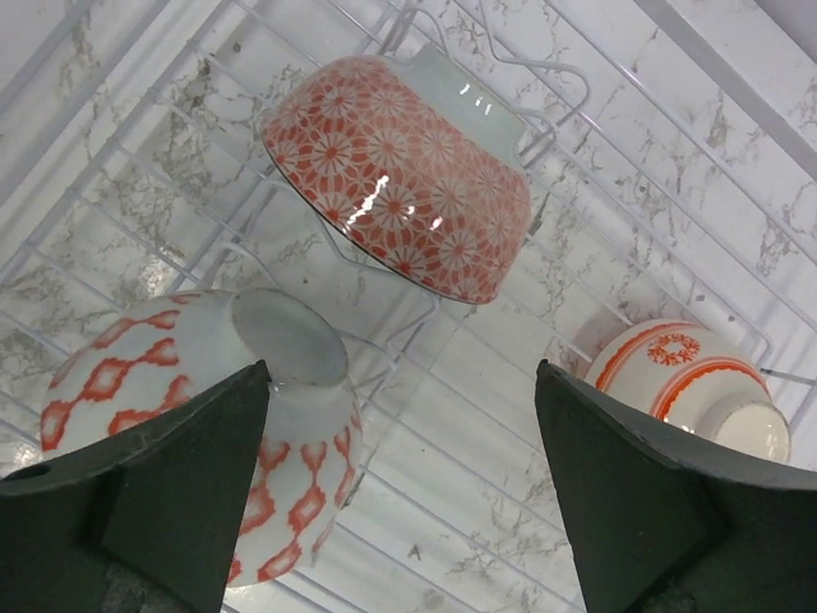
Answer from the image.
the dish rack at <143, 192> is the destination; in depth from the camera, the red-and-white patterned bowl at <396, 150> goes farther
If the robot picked up the dish rack at <143, 192>, it would carry it to the red-and-white patterned bowl at <396, 150> by moving it to the right in the frame.
